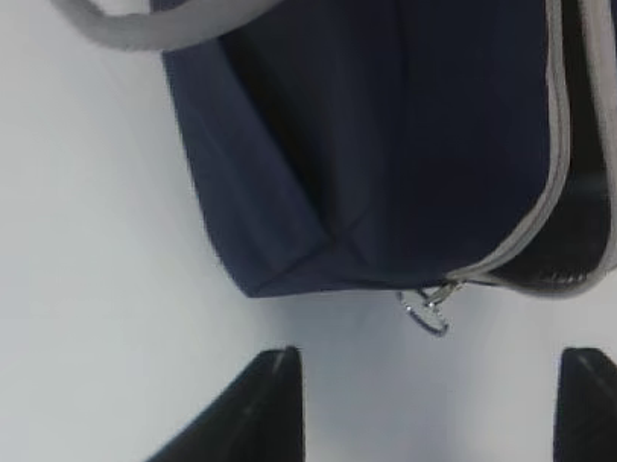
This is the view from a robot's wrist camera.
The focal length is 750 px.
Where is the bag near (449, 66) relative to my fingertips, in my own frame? 5 millimetres to the right, then 39 millimetres up, then 82 millimetres forward
